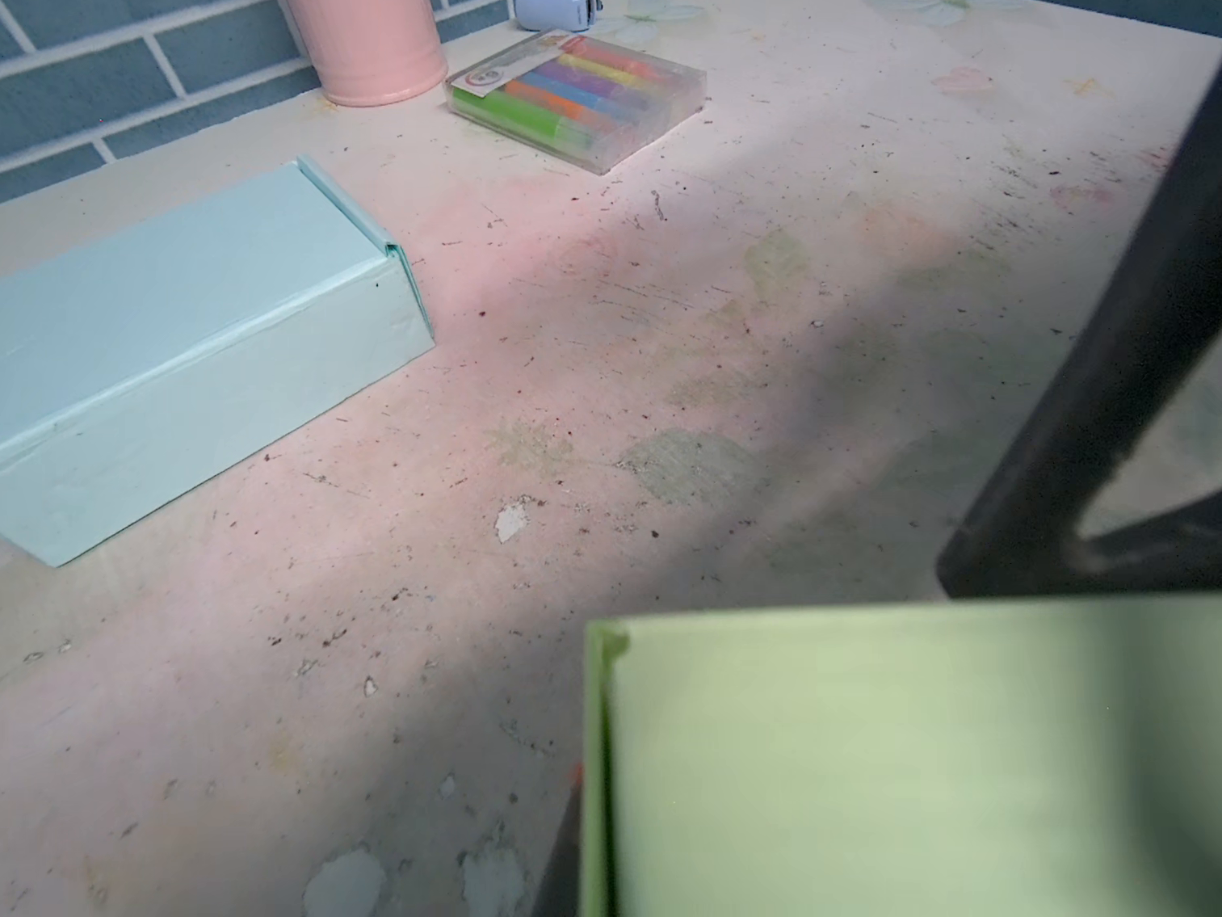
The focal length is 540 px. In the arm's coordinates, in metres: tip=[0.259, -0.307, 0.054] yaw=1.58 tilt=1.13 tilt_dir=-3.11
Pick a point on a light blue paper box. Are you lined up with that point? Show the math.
Light blue paper box: at (100, 376)
Going straight down, the gripper lands at: (620, 832)
Offset right in the image ~ -0.164 m
Offset up in the image ~ 0.116 m
Image right, in the arm's axes = (cos(yaw), sin(yaw)) = (cos(1.58), sin(1.58)) = (-0.009, 1.000)
Image up, in the arm's axes = (-sin(yaw), cos(yaw)) = (-1.000, -0.009)
Move = offset right * image right + offset up * image up = -0.164 * (-0.009, 1.000) + 0.116 * (-1.000, -0.009) = (-0.115, -0.165) m
Target = tip + move = (0.259, -0.307) + (-0.115, -0.165) = (0.144, -0.472) m
Length of the move = sqrt((-0.115)**2 + (-0.165)**2) = 0.201 m
Lined up (within 0.02 m)? 0.201 >= 0.02, so no
